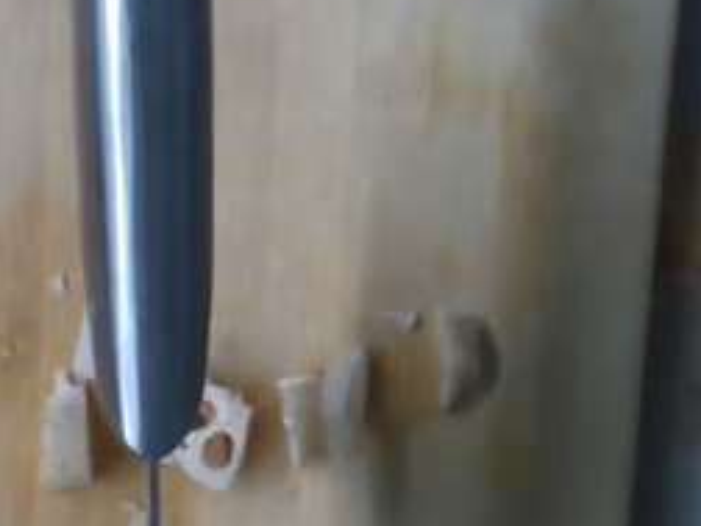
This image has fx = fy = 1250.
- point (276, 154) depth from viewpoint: 0.324 m
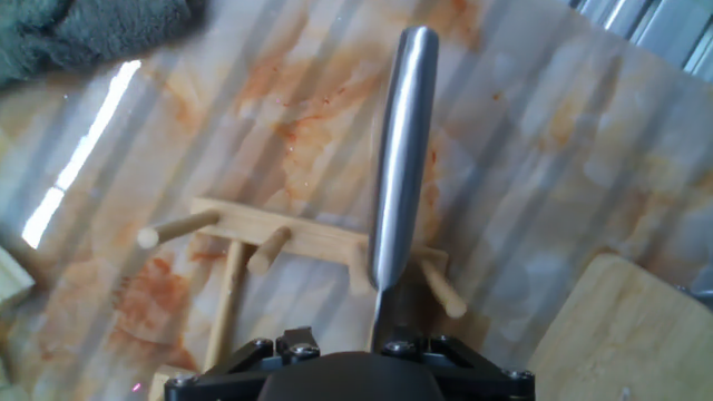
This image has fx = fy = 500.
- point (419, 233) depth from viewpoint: 0.317 m
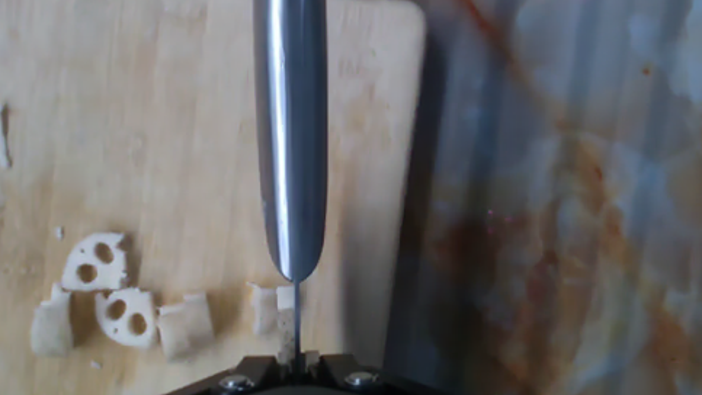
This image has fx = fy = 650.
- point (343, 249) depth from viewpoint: 0.298 m
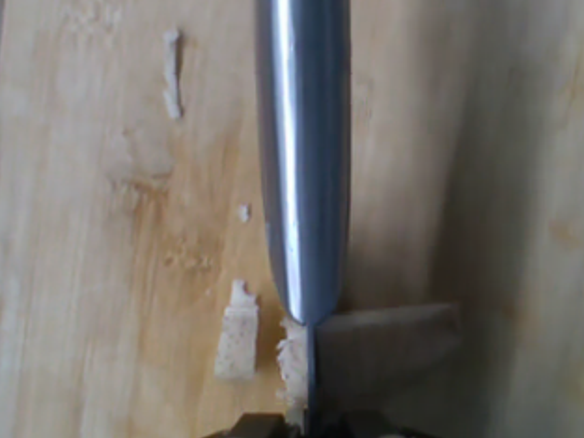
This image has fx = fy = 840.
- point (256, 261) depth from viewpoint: 0.274 m
